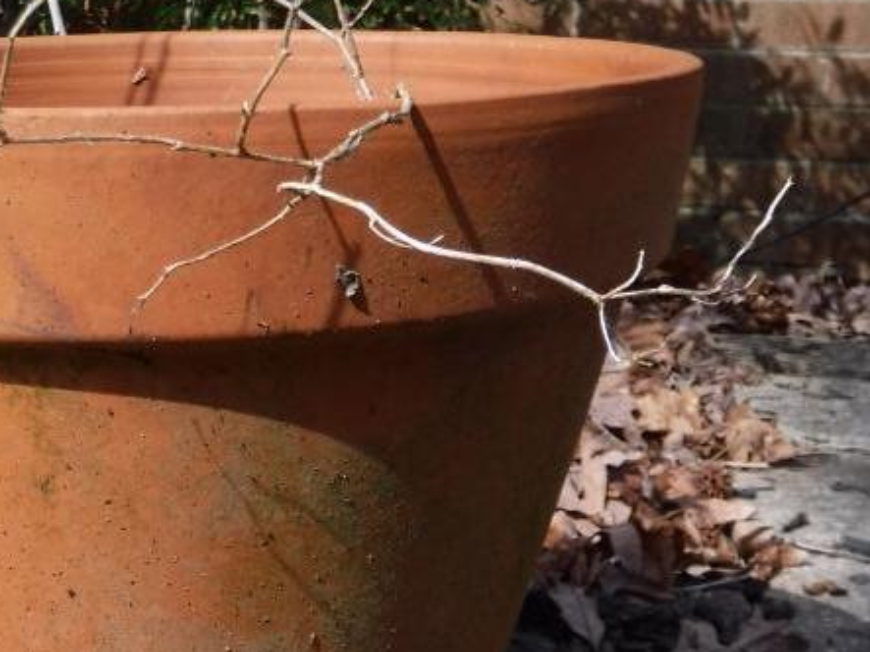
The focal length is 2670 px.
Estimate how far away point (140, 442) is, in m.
0.930
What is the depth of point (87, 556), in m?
0.957
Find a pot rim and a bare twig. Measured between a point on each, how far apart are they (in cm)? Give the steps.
Pot rim: pixel (132, 54), depth: about 117.4 cm
Bare twig: pixel (533, 266), depth: about 89.6 cm
Difference across the image: about 19.4 cm
Depth difference = 117.4 - 89.6 = 27.8 cm
Distance = sqrt(difference across the image^2 + depth difference^2) = sqrt(19.4^2 + 27.8^2) = 33.9 cm
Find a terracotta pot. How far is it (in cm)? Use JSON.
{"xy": [163, 460], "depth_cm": 93.2}
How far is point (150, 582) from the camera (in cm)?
95.8
